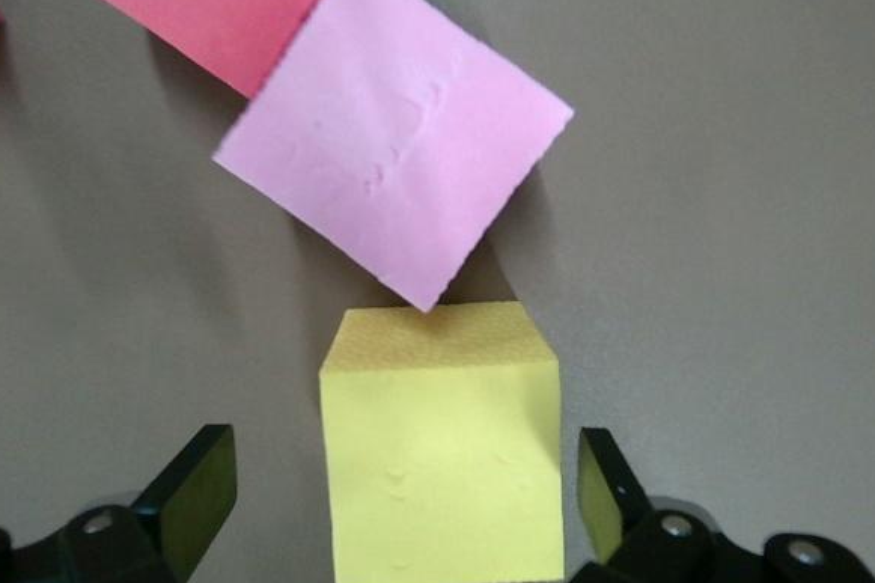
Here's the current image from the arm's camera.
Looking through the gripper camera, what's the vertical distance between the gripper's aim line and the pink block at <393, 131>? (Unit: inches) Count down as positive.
-3.5

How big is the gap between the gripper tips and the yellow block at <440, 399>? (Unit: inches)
1.2

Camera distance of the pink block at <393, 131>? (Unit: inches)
5.4

